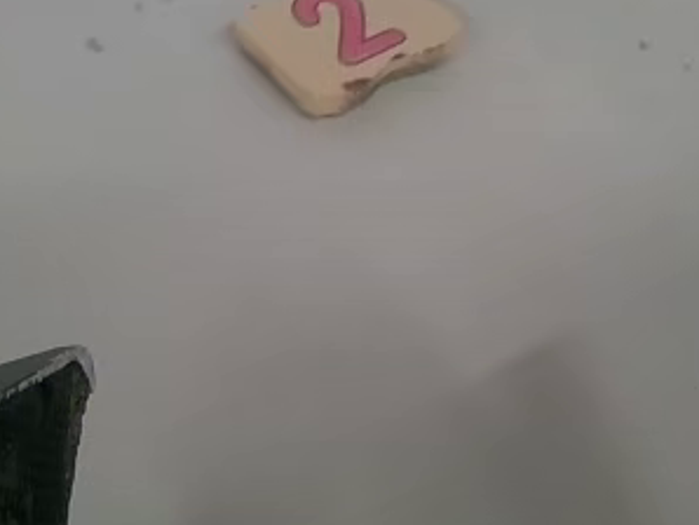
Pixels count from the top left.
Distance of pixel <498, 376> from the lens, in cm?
13.2
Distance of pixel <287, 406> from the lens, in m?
0.125
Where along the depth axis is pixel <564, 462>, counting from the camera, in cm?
12.5
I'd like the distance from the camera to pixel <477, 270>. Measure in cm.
14.3
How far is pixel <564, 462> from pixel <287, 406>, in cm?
3.8
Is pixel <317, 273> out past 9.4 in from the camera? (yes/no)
no
